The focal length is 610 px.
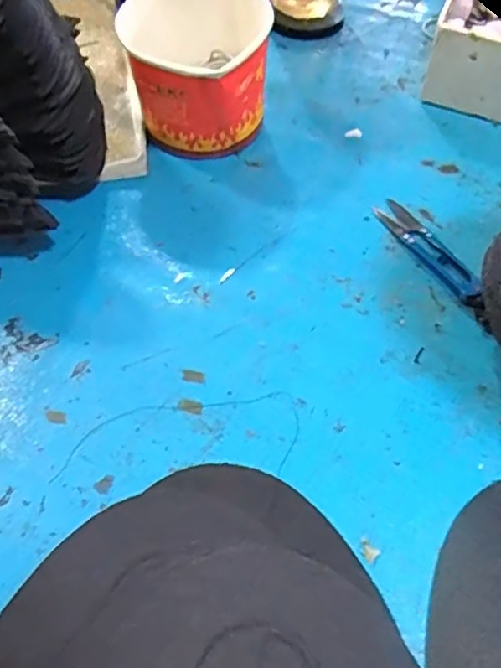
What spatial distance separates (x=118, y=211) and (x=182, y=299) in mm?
98

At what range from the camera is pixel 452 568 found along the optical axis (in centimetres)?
29.8

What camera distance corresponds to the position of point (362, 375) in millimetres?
369

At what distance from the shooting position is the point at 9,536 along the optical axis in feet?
1.023

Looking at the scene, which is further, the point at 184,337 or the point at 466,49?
the point at 466,49

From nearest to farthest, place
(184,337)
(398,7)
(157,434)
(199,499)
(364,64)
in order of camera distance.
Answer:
(199,499), (157,434), (184,337), (364,64), (398,7)

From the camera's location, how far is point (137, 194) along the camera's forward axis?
0.465 meters

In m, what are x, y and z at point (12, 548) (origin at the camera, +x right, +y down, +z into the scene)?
(-0.123, 0.111, 0.308)

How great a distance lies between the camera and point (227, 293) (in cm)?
41.0

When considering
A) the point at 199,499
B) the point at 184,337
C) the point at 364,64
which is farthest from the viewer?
the point at 364,64

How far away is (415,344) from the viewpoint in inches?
15.03

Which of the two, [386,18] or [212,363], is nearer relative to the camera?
[212,363]

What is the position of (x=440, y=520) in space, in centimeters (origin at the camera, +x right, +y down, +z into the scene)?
(10.0, 9.8, 31.5)

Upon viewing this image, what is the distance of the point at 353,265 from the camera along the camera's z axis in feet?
1.388

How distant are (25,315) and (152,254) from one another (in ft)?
0.312

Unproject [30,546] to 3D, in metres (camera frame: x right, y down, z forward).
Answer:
(-0.113, 0.110, 0.309)

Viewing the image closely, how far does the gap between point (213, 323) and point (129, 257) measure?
0.082m

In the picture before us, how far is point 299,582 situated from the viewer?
0.872 feet

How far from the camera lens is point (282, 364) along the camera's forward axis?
1.225 ft

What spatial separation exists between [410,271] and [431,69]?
0.206 m

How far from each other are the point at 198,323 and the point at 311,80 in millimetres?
301

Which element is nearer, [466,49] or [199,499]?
[199,499]

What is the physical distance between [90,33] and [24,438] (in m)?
0.414
